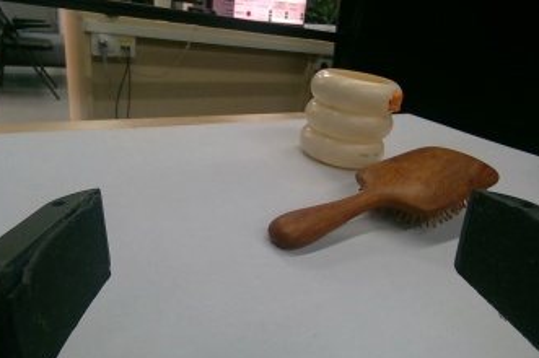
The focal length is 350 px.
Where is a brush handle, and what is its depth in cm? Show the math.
Location: (303, 225)
Endpoints: (320, 205), (329, 231)
Size in the image = sqrt((329 - 320)^2 + (231 - 205)^2) = 28 px
Actual size ≈ 2.2 cm
Distance = focal length * actual size / size in the image = 350 * 2.2 / 28 = 27.5 cm
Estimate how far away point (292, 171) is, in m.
0.387
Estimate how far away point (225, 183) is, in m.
0.340
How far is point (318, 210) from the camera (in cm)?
26.8
